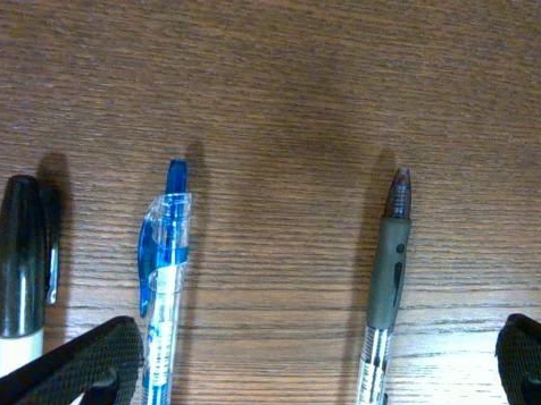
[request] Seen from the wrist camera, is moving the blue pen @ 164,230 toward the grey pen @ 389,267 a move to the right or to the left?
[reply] Right
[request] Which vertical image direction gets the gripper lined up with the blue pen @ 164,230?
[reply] Up
